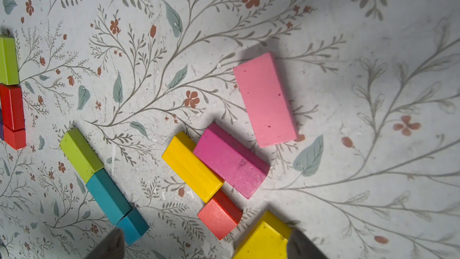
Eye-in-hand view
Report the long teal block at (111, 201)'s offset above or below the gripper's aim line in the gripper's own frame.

4.3 inches down.

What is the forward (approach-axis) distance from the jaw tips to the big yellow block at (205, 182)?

3.4 inches.

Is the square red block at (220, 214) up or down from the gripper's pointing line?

Down.

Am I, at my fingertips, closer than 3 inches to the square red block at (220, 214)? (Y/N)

N.

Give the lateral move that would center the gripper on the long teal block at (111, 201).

4.6 inches left.

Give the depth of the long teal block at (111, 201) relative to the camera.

10.1 inches.

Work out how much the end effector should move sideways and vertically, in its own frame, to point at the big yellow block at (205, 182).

0.1 inches left, 1.8 inches down.

